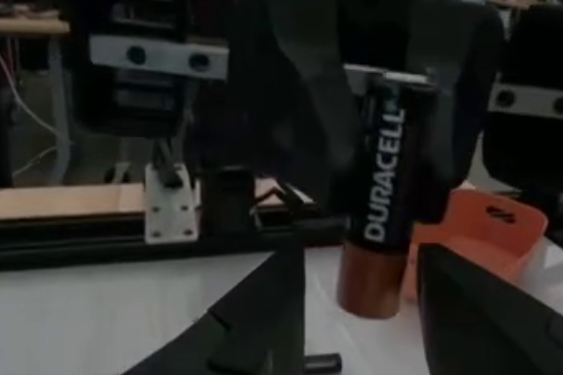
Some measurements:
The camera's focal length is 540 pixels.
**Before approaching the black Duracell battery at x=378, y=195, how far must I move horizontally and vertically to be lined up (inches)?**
0.1 inches right, then 0.7 inches up

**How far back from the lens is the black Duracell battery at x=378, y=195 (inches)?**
approx. 4.0 inches

